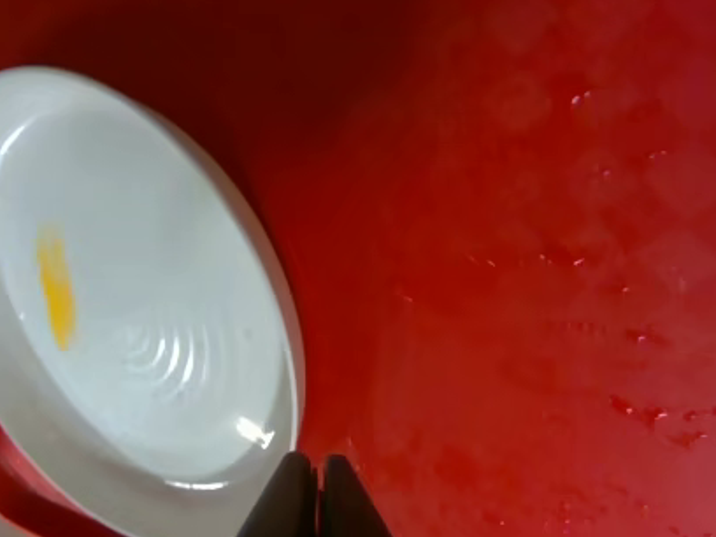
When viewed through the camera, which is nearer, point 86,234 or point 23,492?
point 86,234

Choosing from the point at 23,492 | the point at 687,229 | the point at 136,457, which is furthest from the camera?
the point at 23,492

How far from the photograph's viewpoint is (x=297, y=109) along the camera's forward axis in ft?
0.531

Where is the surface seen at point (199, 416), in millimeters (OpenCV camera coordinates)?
(-63, 59, 221)

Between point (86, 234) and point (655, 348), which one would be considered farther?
point (86, 234)

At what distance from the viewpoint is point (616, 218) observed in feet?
0.447

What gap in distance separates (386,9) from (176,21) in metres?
0.069

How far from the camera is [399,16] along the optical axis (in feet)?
0.467

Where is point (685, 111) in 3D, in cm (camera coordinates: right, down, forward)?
(6.8, -3.3, 12.4)

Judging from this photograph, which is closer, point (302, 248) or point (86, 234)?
point (302, 248)

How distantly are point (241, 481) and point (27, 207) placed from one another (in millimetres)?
141

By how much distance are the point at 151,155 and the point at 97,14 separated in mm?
49

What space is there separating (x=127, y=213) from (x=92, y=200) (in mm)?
18

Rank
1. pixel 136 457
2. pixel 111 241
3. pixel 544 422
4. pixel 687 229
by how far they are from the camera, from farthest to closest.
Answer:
pixel 136 457
pixel 111 241
pixel 544 422
pixel 687 229

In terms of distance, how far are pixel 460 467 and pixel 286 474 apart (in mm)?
108

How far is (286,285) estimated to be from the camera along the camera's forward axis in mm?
182

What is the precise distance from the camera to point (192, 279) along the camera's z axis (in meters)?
0.199

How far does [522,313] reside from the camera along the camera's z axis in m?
0.153

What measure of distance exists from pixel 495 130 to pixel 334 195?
4.9cm

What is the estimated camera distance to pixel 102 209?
206mm

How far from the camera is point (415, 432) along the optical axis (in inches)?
7.07

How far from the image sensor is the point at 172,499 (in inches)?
9.39

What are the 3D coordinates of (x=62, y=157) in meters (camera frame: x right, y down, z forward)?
(-0.111, -0.042, 0.204)
